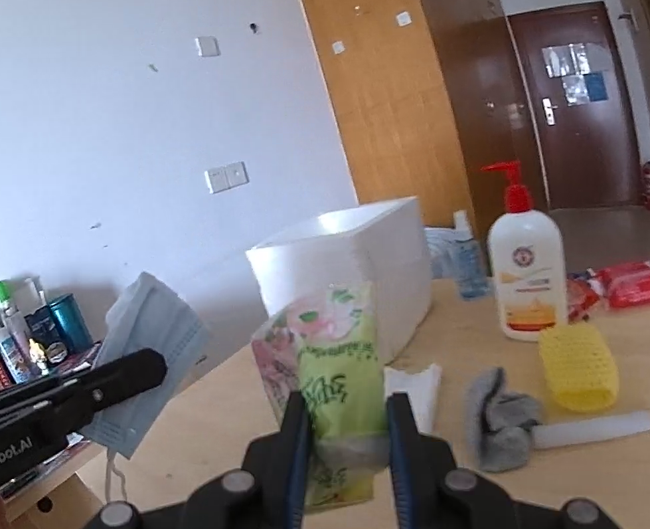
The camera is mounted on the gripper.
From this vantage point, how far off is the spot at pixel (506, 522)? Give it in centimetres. roughly 5.8 centimetres
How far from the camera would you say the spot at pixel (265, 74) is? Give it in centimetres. roughly 158.0 centimetres
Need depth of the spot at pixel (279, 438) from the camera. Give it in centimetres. roughly 9.2 centimetres
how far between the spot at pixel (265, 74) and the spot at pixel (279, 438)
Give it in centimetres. roughly 173.1 centimetres
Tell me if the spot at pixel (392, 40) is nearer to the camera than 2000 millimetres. yes
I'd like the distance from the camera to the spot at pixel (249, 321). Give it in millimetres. roughly 1466 millimetres
